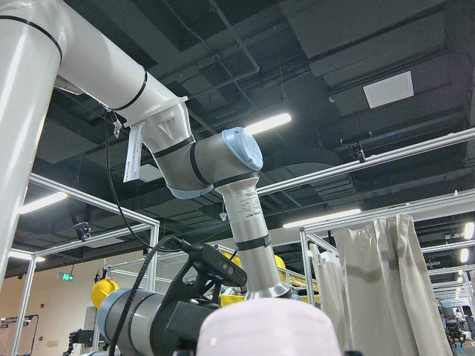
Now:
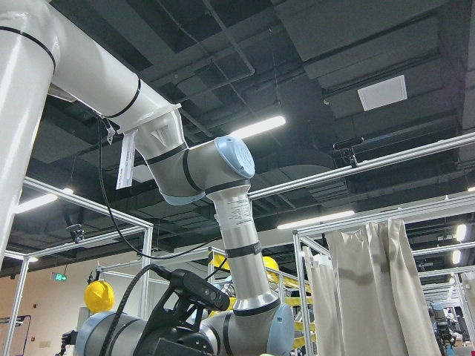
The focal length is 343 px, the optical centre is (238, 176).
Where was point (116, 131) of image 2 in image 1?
[123, 124]
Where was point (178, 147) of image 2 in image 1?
[185, 141]
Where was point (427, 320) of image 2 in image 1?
[437, 317]
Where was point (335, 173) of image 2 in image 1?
[342, 168]
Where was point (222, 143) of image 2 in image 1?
[229, 135]
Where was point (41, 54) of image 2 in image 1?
[47, 44]
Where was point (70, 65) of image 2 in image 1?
[76, 56]
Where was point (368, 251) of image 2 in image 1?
[376, 248]
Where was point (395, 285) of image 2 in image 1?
[404, 282]
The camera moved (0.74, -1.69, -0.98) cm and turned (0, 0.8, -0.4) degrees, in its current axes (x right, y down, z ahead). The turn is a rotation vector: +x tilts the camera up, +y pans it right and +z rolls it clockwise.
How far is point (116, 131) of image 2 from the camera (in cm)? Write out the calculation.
Same point in image 1: (123, 124)
Lens distortion: small
With the camera's turn undone = (123, 124) rotated by (0, -0.8, 0.4) degrees = (118, 123)
Shift in y = 123 - 131 = -8 px, too small to triangulate
Estimated depth ~ 85.5 cm
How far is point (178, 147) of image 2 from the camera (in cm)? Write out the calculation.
Same point in image 1: (185, 141)
Lens distortion: small
With the camera's turn undone = (185, 141) rotated by (0, -0.8, 0.4) degrees = (180, 141)
Shift in y = 141 - 147 = -6 px, too small to triangulate
Estimated depth ~ 85.7 cm
